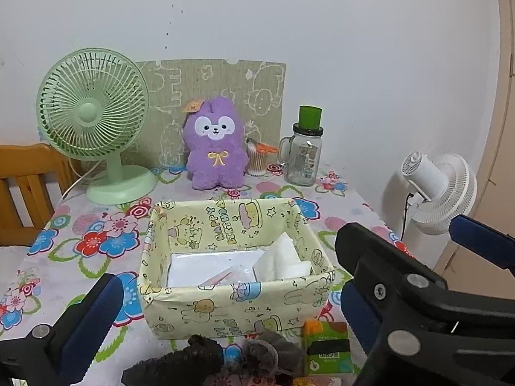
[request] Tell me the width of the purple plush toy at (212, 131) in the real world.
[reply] about 125 mm
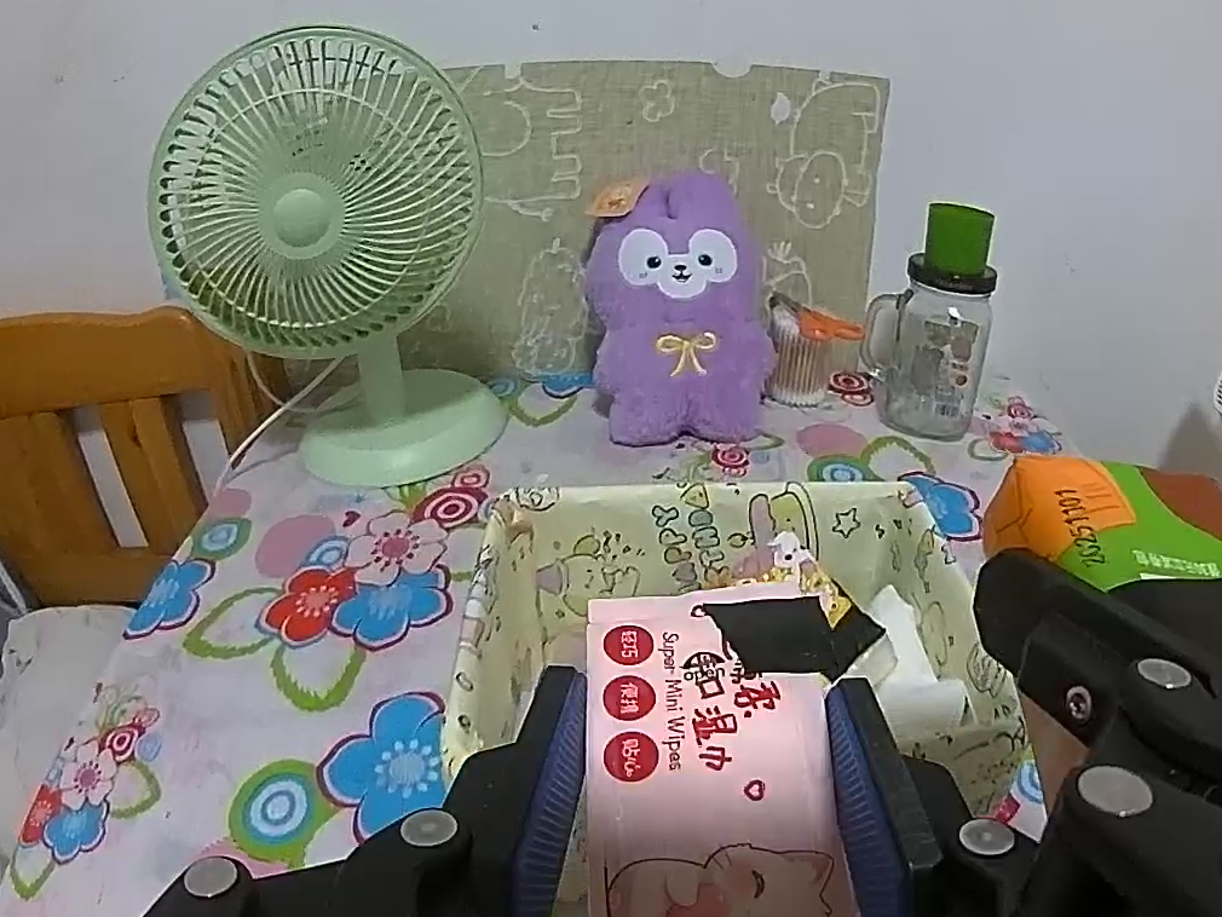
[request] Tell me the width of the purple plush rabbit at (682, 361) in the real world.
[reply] about 125 mm
